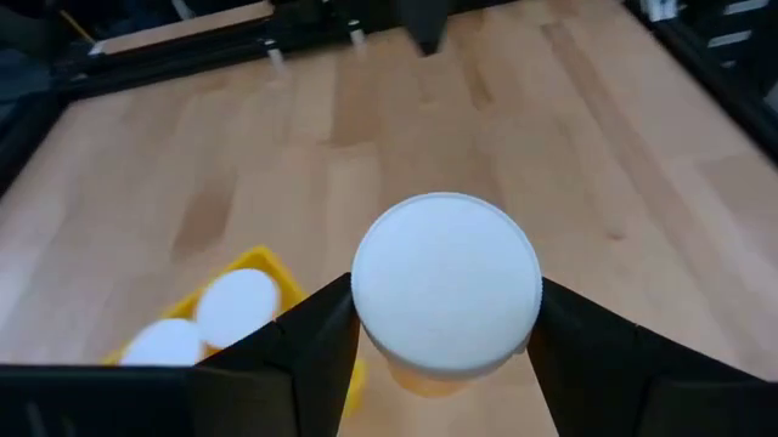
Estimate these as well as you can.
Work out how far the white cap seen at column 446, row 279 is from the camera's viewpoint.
8.8 cm

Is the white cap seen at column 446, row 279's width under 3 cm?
no

